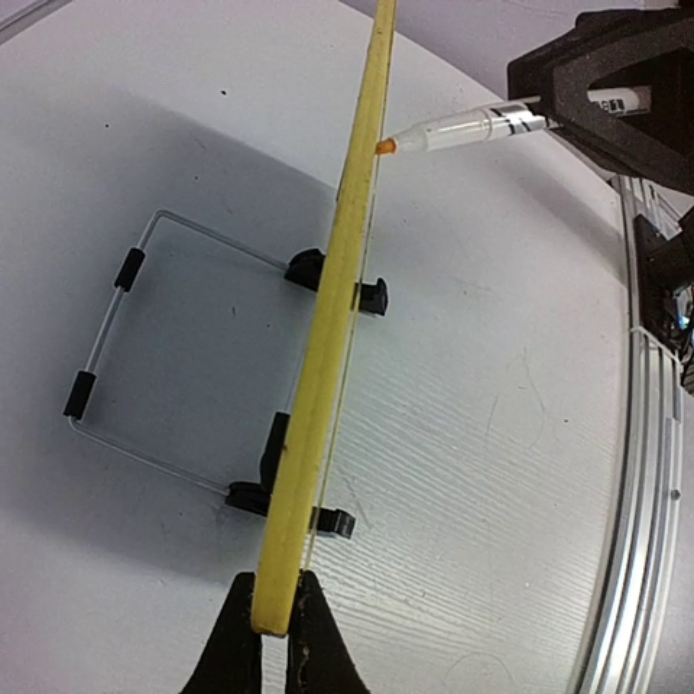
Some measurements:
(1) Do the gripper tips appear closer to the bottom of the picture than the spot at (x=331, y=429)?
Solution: Yes.
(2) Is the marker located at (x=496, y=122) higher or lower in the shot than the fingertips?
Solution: Higher.
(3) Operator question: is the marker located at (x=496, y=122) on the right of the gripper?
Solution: Yes.
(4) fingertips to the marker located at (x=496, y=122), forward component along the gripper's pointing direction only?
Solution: 68 millimeters.
